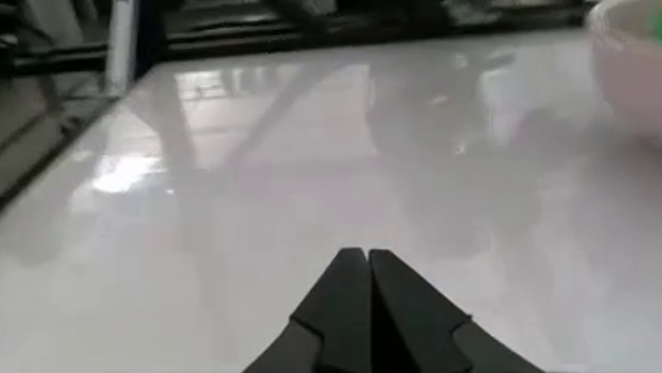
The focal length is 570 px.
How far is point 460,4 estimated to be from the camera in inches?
27.27

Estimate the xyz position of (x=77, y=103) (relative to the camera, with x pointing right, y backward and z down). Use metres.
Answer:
(-0.291, -0.629, -0.095)

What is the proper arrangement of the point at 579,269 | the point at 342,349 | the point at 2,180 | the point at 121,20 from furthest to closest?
1. the point at 121,20
2. the point at 2,180
3. the point at 579,269
4. the point at 342,349

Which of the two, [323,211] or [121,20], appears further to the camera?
[121,20]

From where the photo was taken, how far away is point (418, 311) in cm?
7.8

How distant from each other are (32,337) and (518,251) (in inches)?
11.42

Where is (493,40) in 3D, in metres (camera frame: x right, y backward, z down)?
(0.193, -0.683, -0.174)

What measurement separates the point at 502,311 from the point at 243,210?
20.0cm

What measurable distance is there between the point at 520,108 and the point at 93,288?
0.379 m

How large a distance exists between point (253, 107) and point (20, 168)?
235mm

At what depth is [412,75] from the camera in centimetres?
61.8

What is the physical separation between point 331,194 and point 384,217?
0.171 ft

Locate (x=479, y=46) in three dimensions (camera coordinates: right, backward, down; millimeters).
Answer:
(173, -670, -164)

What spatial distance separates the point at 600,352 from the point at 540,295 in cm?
4.4

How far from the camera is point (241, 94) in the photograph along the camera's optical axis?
63.1 centimetres

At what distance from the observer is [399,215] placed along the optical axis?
0.387m

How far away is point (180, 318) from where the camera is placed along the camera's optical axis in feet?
1.055

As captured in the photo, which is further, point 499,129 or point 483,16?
point 483,16

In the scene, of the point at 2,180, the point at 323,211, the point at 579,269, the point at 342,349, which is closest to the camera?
the point at 342,349

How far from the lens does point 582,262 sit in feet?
1.070

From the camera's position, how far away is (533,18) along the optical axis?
683 millimetres

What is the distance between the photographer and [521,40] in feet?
2.195

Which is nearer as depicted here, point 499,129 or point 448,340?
point 448,340
